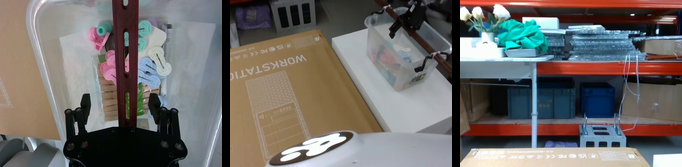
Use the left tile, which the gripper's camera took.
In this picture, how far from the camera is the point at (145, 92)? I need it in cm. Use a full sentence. From where the picture was taken, the point at (145, 92) is about 26.9 centimetres away.
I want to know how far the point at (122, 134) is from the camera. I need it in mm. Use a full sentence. In this image, the depth of the point at (122, 134) is roughly 117 millimetres.
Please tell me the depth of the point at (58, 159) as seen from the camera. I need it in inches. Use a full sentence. From where the picture was taken, the point at (58, 159) is about 20.8 inches away.
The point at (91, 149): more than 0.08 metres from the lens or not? yes
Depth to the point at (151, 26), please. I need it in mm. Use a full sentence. Measured from the camera, the point at (151, 26) is 222 millimetres away.
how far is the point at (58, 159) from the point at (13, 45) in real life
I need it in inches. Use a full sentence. The real-world distance between the point at (13, 45) and the point at (58, 159) is approximately 17.1 inches.
